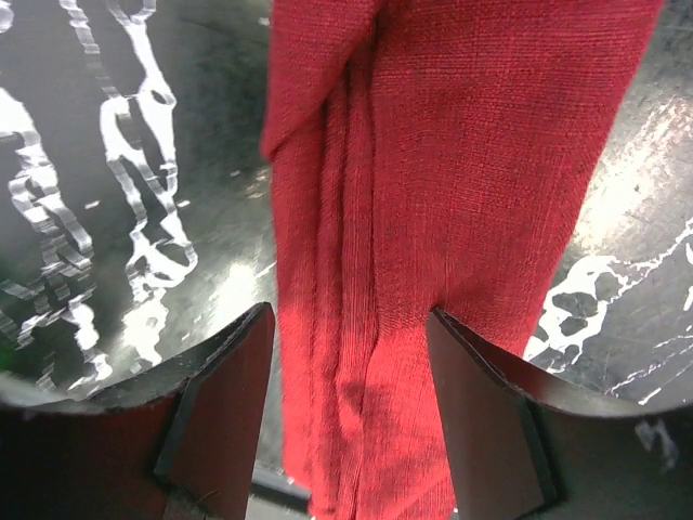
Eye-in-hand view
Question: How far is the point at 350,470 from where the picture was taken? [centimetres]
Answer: 19.0

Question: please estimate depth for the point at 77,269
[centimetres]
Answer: 18.7

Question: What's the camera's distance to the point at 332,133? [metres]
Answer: 0.130

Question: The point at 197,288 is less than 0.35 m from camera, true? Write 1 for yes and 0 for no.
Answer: 1

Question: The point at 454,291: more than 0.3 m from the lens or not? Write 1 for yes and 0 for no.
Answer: 0

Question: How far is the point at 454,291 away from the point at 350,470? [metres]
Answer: 0.102

